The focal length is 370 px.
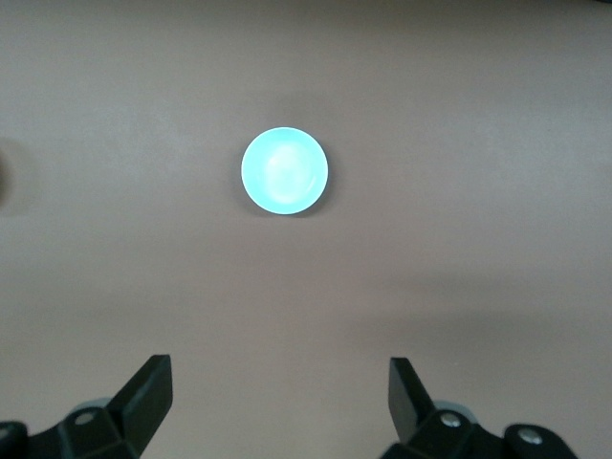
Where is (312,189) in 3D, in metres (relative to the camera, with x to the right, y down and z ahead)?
(0.005, -0.059, 0.535)

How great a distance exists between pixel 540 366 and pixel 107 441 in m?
0.662

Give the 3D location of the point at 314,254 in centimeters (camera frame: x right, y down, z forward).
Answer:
(0.9, 3.6, 56.8)

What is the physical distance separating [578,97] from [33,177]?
32.57 inches

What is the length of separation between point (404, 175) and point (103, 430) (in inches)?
20.31

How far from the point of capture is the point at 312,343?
0.581 metres

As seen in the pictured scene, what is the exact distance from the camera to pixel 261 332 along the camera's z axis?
581 mm

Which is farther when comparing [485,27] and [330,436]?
[330,436]

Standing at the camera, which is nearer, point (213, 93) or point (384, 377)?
point (213, 93)

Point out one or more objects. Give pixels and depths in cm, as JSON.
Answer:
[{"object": "blue bowl", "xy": [284, 171], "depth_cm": 54.4}]

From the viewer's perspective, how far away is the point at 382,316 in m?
0.576

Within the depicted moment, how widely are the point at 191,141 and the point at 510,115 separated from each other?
476 millimetres

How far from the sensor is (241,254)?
569 mm

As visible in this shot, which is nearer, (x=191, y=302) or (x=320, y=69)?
(x=320, y=69)

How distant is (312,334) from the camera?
1.902ft

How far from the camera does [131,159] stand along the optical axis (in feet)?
1.825

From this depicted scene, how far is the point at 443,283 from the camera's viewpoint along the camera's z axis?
22.44 inches

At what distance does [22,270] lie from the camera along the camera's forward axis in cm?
57.4
